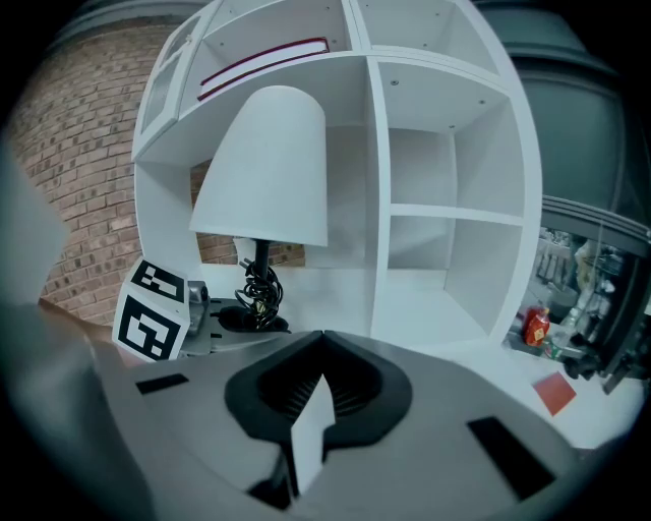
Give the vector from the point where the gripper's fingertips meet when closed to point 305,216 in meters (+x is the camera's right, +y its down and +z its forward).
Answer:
(-0.012, -0.090, 0.027)

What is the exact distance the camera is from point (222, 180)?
0.106 metres

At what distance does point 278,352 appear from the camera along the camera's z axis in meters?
0.073

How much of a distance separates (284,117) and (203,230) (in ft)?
0.412

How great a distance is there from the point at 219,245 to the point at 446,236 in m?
0.984

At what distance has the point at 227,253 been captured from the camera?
72.9 centimetres

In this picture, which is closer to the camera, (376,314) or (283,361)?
(283,361)

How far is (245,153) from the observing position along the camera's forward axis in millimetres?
107

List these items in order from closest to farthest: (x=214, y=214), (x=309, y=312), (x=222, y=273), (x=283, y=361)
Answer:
(x=283, y=361) → (x=214, y=214) → (x=309, y=312) → (x=222, y=273)

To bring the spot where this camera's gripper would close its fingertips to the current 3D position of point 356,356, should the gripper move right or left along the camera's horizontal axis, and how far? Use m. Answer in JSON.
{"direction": "right", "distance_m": 0.022}

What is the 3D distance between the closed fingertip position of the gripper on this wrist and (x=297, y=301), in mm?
339

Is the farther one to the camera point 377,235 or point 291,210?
point 377,235

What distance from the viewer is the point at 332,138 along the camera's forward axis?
2.384 feet

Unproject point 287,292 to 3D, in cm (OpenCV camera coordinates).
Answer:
(-12.7, 11.1, 47.8)

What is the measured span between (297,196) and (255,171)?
0.041 m

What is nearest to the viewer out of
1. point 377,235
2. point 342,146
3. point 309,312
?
point 377,235

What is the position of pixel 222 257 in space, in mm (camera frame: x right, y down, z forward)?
(-546, 0, 711)

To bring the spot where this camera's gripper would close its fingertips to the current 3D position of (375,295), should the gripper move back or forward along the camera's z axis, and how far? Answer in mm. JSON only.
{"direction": "forward", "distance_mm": 118}

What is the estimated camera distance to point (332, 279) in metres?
0.474

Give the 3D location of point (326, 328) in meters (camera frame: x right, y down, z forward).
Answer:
(-0.002, 0.156, 0.323)

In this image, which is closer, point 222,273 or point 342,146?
point 222,273

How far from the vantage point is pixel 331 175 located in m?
0.789

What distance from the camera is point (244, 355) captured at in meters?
0.067

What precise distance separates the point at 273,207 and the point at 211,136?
0.450 metres

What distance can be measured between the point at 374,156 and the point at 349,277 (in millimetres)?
339

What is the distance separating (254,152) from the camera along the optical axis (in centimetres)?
10.8

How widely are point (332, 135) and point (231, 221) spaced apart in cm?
90.2
